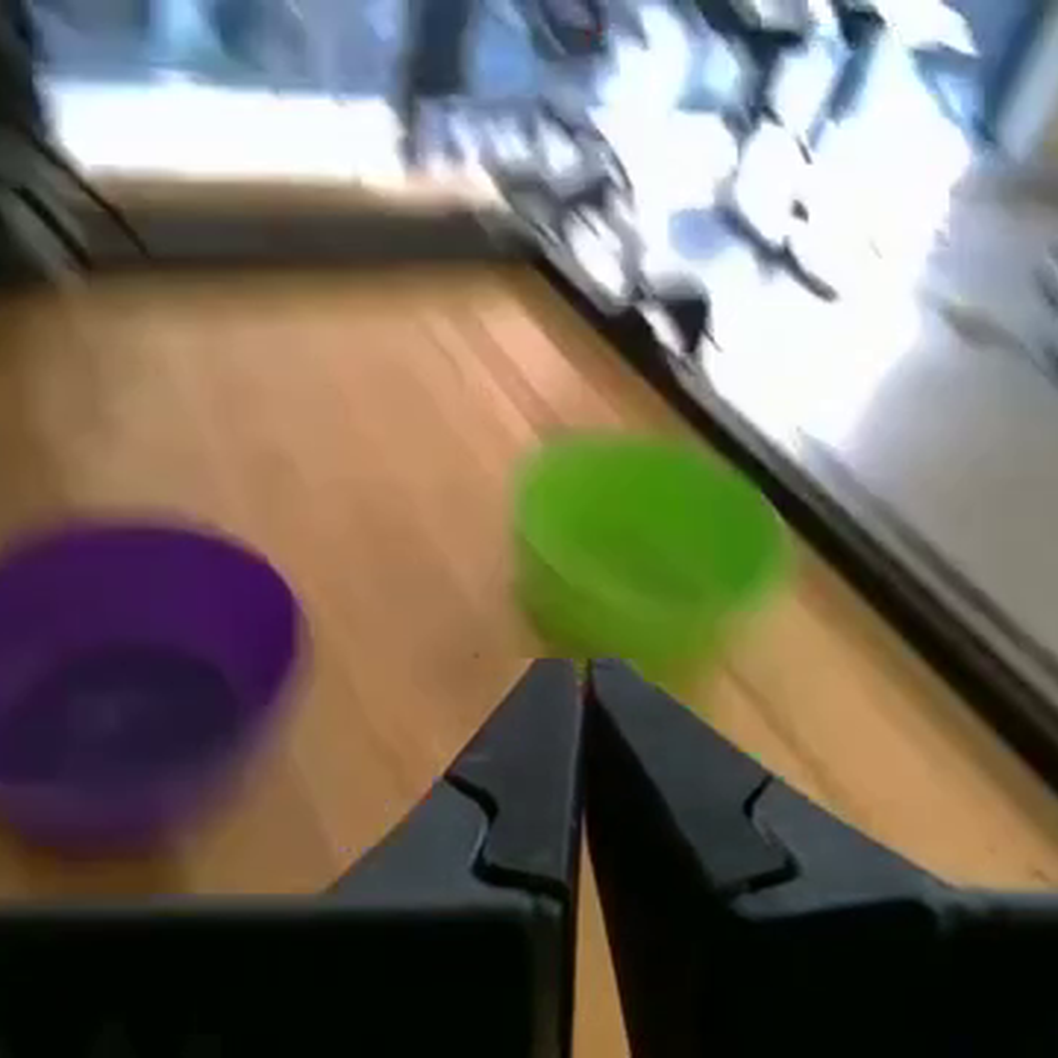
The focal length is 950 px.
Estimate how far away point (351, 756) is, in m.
0.331
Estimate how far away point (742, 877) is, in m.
0.060
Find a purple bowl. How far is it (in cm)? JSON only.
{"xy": [98, 662], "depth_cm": 33.9}
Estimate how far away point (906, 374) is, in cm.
275.1
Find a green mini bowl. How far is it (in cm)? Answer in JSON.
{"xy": [645, 527], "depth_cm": 44.7}
